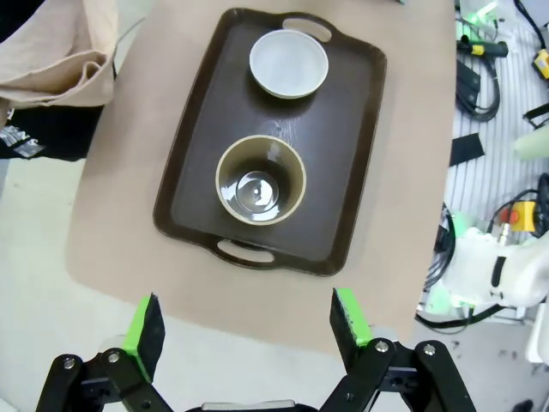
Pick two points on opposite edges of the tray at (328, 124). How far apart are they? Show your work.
Real span ~ 28.5 cm
Opposite edges: (182, 117), (367, 163)
Apparent span = sqrt((367 - 182)**2 + (163 - 117)**2) = 191 px
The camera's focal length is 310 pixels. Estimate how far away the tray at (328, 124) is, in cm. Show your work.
Distance from the camera = focal length * real span / apparent span = 310 * 28.5 / 191 = 46.3 cm
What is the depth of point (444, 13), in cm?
50.2
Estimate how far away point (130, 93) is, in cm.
45.5
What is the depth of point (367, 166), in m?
0.447
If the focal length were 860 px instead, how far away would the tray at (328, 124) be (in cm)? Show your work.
Distance from the camera = focal length * real span / apparent span = 860 * 28.5 / 191 = 128.3 cm
